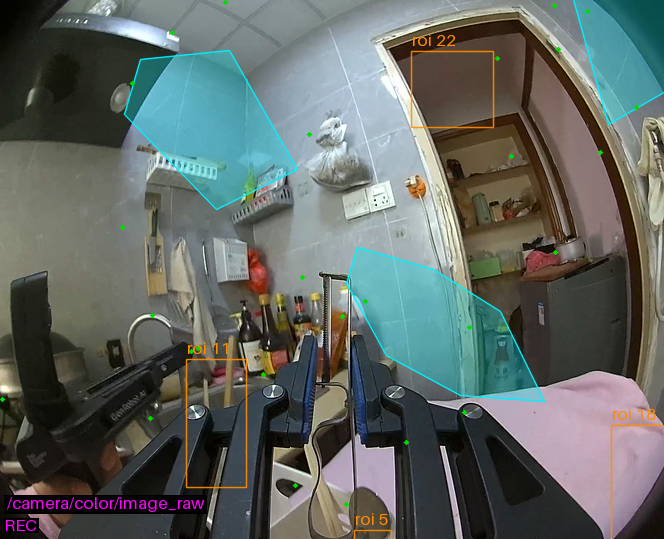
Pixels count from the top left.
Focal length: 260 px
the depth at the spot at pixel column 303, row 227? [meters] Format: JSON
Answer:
{"result_m": 0.923}
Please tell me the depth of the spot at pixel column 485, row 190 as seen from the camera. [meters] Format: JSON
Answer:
{"result_m": 1.669}
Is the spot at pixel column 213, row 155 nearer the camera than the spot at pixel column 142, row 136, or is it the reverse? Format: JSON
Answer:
{"result": "spot at pixel column 142, row 136"}
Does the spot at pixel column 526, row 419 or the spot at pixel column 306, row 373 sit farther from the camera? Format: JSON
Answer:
{"result": "spot at pixel column 526, row 419"}
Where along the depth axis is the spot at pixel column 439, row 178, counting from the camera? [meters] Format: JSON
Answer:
{"result_m": 0.663}
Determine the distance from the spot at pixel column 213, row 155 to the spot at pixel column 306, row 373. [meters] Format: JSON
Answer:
{"result_m": 1.115}
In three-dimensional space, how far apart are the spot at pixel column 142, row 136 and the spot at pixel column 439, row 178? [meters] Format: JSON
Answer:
{"result_m": 1.038}
